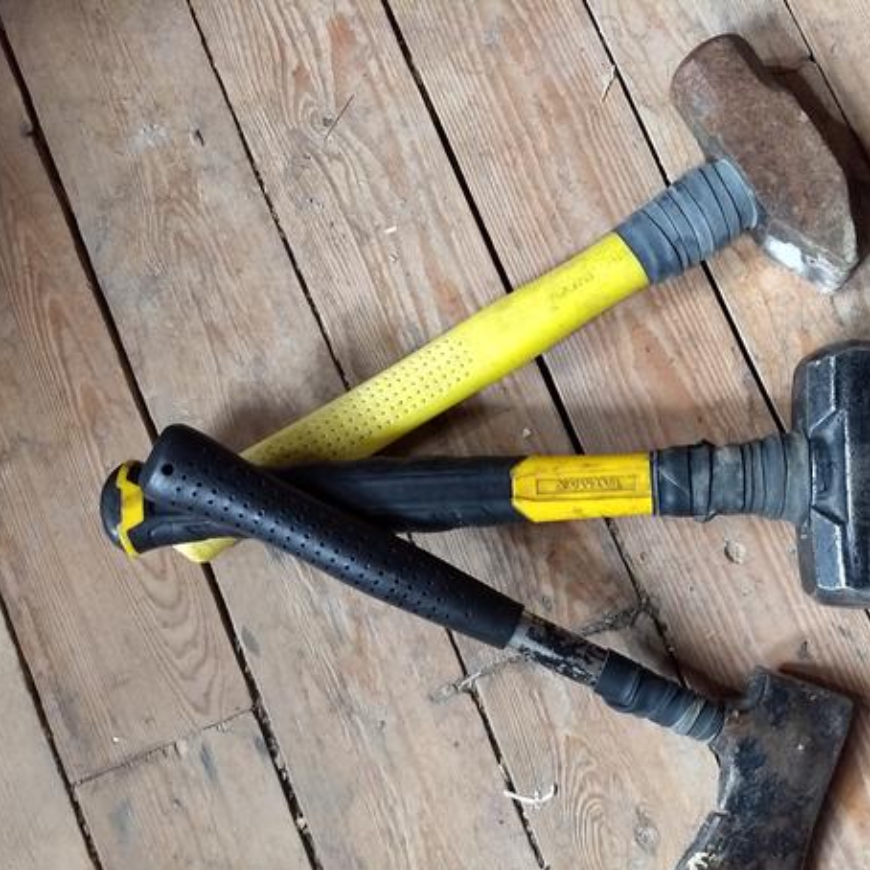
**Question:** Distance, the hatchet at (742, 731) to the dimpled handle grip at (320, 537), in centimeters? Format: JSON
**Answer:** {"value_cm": 22.3}

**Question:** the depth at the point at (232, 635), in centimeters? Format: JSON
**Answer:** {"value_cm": 90.4}

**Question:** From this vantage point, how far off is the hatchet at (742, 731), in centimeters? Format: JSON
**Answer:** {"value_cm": 86.7}

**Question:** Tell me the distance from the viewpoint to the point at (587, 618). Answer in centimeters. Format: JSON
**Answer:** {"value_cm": 90.2}

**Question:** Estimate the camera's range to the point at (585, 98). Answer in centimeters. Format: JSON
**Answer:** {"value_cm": 92.4}

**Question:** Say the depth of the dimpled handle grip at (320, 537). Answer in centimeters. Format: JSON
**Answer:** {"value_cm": 81.8}

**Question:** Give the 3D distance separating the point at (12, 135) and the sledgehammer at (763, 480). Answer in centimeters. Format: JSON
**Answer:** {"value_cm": 42.5}

